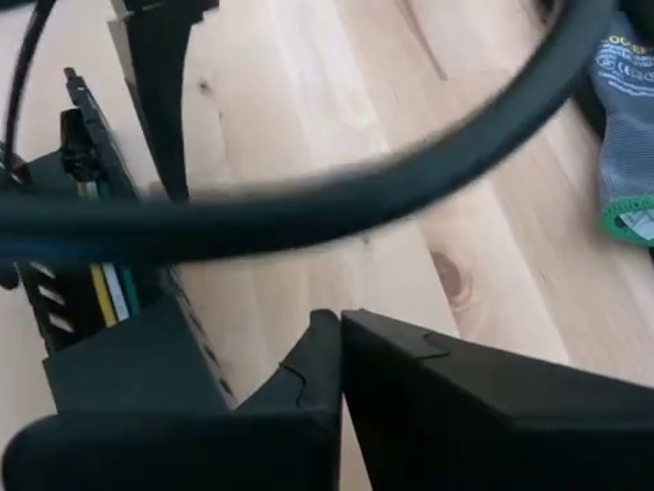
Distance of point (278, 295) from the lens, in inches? 8.2
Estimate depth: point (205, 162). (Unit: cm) 23.7
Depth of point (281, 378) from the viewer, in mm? 69
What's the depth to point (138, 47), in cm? 12.5
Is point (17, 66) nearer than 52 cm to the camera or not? yep
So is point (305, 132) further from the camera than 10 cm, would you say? yep
